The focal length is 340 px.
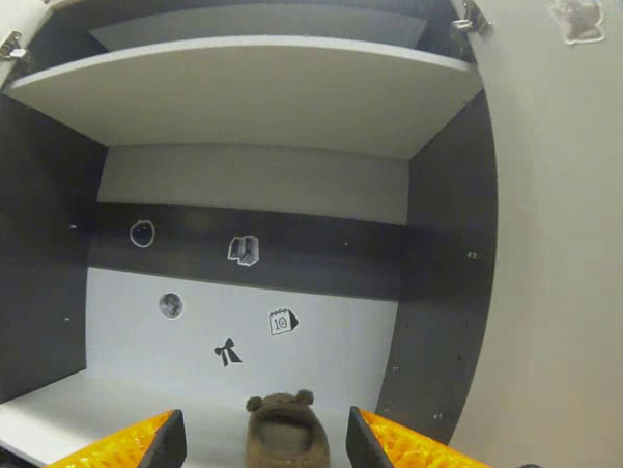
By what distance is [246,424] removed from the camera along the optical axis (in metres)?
0.39

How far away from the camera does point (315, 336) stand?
0.49m

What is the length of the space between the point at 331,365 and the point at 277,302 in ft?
0.47

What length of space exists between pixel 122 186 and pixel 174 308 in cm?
26.2

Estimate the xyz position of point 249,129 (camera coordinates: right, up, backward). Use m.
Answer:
(-0.084, 0.173, -0.452)

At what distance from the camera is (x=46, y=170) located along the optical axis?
1.160ft

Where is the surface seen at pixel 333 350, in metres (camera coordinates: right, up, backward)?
(0.037, -0.203, -0.488)

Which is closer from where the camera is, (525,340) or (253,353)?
(525,340)

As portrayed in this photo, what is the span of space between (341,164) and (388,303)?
0.26 meters

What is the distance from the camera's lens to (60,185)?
39.4 centimetres

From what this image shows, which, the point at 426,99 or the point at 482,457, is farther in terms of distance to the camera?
the point at 426,99

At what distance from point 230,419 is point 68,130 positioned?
562 mm

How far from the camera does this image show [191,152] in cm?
52.3

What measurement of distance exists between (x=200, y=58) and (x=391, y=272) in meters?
0.42

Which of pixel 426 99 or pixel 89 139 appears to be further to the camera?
pixel 89 139

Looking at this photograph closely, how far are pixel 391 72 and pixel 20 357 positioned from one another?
1.929 ft

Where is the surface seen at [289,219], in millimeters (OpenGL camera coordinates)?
(-33, 26, -517)

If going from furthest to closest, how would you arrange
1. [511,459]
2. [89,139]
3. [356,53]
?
[89,139]
[356,53]
[511,459]

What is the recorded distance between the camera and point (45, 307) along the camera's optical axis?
0.36 metres

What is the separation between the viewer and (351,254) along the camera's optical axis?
0.51 metres

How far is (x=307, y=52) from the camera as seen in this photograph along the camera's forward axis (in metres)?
0.26

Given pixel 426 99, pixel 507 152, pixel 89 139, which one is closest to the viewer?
pixel 507 152

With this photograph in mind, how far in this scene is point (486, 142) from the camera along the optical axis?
260 mm
